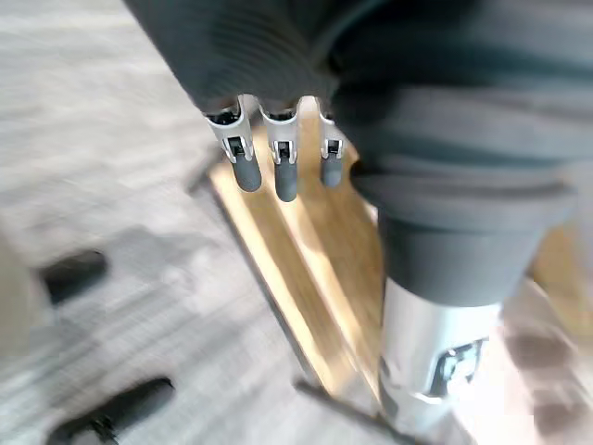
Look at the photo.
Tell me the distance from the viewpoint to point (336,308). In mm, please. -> 425 millimeters.
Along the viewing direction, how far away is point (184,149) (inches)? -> 23.5 inches.
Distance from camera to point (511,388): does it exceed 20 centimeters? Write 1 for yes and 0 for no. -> 1
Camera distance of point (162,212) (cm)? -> 55.4 centimeters.
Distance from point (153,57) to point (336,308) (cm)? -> 63.5 centimeters.
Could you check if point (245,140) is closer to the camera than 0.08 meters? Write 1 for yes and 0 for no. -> 0
